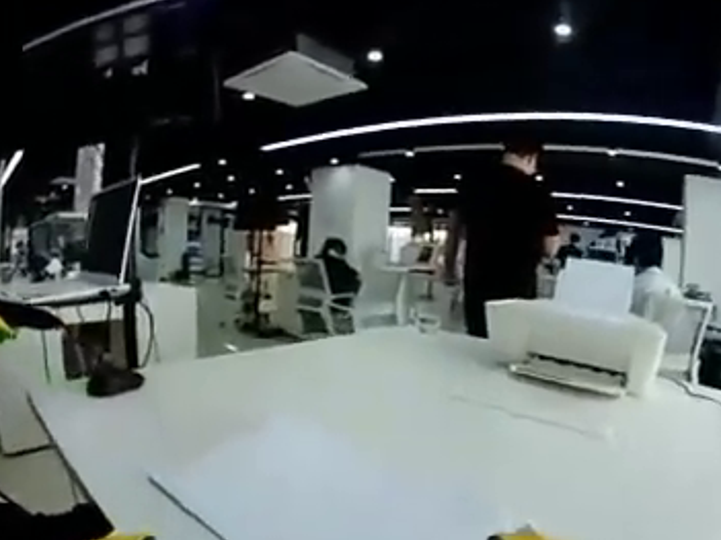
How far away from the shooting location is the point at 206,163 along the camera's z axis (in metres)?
5.416

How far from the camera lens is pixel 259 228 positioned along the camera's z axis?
5307mm

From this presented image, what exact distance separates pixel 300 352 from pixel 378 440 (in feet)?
1.564

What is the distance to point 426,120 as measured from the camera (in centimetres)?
473.8

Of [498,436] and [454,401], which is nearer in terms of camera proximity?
[498,436]

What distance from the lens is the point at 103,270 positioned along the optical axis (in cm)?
88.7

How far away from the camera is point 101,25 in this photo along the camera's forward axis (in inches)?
31.56

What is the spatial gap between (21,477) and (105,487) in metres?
1.769

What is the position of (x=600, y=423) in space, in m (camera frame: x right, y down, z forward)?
(0.400, 0.231, 0.596)

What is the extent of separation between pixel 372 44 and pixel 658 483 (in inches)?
145.92

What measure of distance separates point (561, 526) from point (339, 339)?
83.5 centimetres

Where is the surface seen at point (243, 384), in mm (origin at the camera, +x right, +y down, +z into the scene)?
(-196, 191, 689)

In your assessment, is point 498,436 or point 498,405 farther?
point 498,405

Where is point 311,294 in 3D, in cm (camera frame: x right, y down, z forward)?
(-46.6, 23.2, 409.1)

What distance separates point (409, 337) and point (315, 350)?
0.352m

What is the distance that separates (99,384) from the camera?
22.40 inches

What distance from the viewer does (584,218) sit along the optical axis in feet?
18.225

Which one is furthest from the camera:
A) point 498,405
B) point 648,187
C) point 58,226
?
point 648,187

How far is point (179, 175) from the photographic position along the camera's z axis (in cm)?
527.3

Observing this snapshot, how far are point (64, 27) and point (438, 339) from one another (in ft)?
4.450

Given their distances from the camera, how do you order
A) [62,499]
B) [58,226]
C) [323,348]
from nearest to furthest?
[323,348] → [62,499] → [58,226]

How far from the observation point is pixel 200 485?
1.152ft

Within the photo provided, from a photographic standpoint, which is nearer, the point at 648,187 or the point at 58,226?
the point at 58,226
